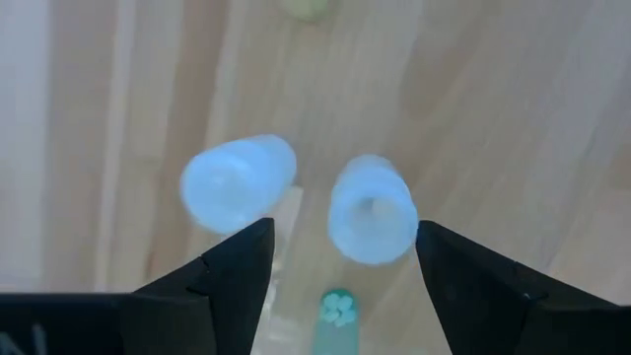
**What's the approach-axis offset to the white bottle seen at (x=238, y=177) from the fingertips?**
About 0.012 m

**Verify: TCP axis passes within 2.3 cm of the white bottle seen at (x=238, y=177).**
Nope

